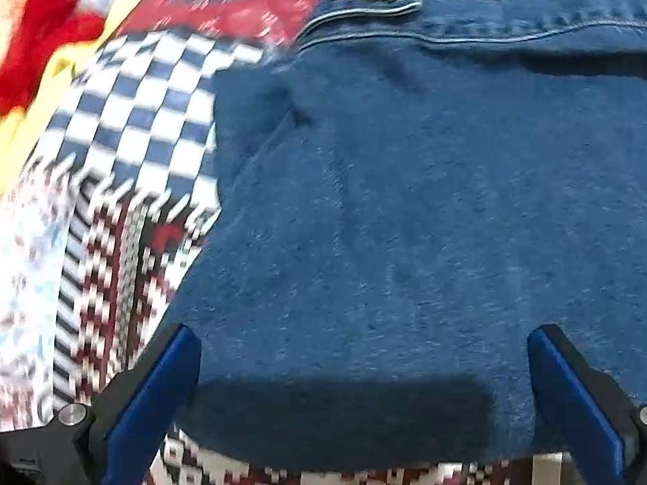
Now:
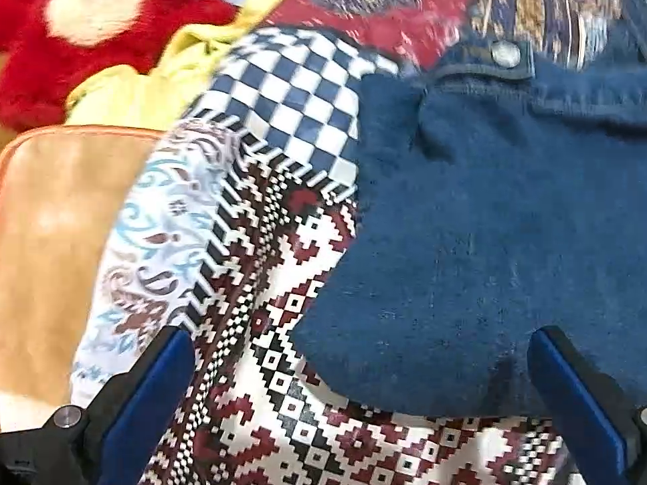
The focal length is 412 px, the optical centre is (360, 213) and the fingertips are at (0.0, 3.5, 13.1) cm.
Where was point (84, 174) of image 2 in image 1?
out of view
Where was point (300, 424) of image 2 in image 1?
out of view
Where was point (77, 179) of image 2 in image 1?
out of view
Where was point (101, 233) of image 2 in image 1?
out of view
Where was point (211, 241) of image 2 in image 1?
[59, 312]
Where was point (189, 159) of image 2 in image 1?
[25, 223]
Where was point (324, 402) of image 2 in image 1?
[222, 470]
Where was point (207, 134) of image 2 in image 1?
[40, 190]
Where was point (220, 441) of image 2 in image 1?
out of view
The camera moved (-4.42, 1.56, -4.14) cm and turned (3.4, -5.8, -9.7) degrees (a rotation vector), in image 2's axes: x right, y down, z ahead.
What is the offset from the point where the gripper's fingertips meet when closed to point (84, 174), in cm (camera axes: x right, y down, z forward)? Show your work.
Same point in image 1: out of view, so can't triangulate
Depth by eye: about 16.6 cm
Right of the camera: about -13.4 cm
Down from the camera: about -1.9 cm
From the fingertips = (right, down, depth) - fingertips = (-13.4, -1.9, 16.6) - (0.0, 3.5, 13.1) = (-13.4, -5.4, 3.5) cm
Between the fingers? no
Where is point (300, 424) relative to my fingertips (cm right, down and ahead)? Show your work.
Same point in image 1: out of view, so can't triangulate
Depth by eye: about 17.4 cm
Right of the camera: about -2.8 cm
Down from the camera: about 9.9 cm
From the fingertips = (right, down, depth) - fingertips = (-2.8, 9.9, 17.4) - (0.0, 3.5, 13.1) = (-2.8, 6.4, 4.3) cm
Between the fingers? no
